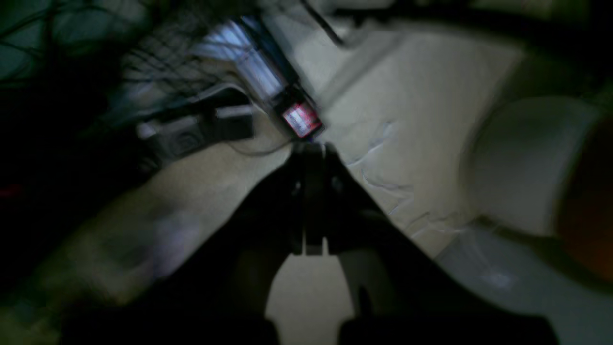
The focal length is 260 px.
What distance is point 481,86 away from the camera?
0.701 ft

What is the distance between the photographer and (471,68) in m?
0.204

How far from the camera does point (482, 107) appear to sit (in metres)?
0.223

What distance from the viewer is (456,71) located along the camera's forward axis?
0.200 metres

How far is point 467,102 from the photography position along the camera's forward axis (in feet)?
0.708

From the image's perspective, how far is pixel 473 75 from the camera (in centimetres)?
20.7

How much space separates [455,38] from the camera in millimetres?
190

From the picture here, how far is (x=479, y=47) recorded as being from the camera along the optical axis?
0.653ft

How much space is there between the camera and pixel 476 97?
0.710 ft
